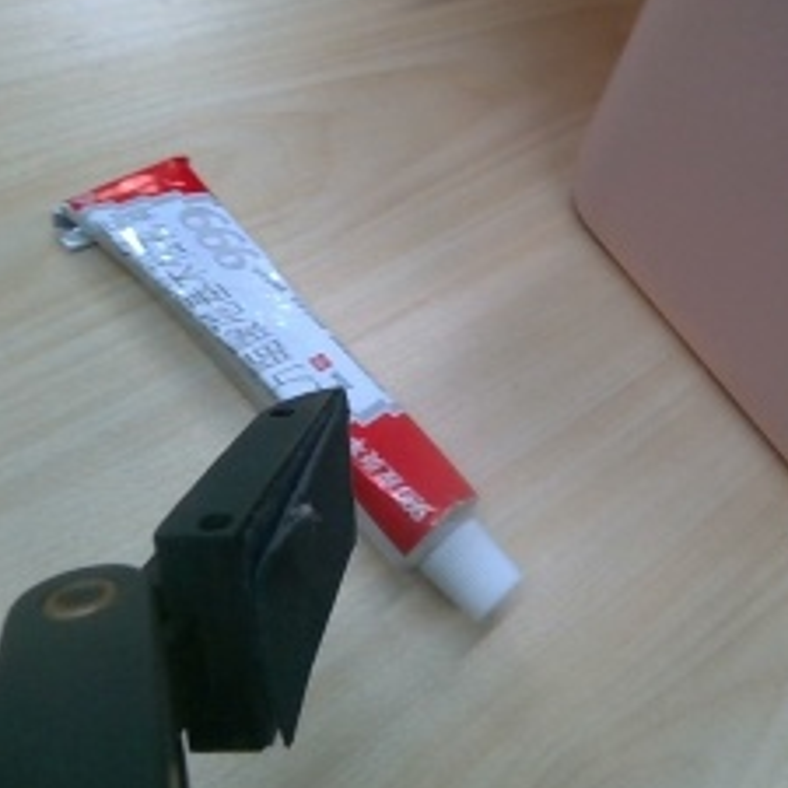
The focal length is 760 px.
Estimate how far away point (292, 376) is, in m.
0.16
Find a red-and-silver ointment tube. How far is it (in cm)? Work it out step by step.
Location: (152, 215)
Edges: (106, 182), (516, 579)
Apparent size = √((516 − 106)² + (579 − 182)²) = 571 px
Actual size ≈ 12.5 cm
Depth = focal length × actual size / apparent size = 760 × 12.5 / 571 = 16.6 cm
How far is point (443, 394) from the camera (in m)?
0.18
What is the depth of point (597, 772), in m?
0.15
